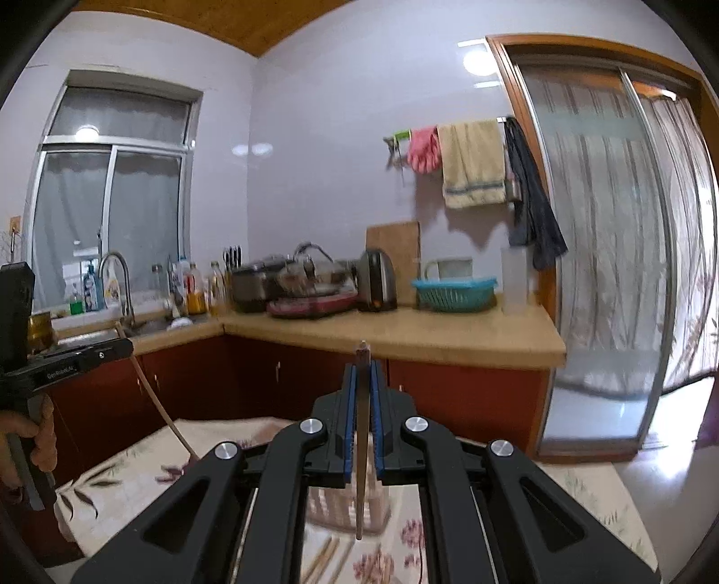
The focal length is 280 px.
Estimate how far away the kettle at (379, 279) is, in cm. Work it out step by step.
Actual size ≈ 13.8 cm
Endpoints: (357, 280), (394, 279)
Size in pixels = sqrt((394 - 357)^2 + (280 - 279)^2) = 37 px
Distance from the camera = focal length * actual size / size in pixels = 280 * 13.8 / 37 = 104.4 cm
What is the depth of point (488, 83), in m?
0.841
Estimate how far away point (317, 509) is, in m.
0.300
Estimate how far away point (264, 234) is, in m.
1.652
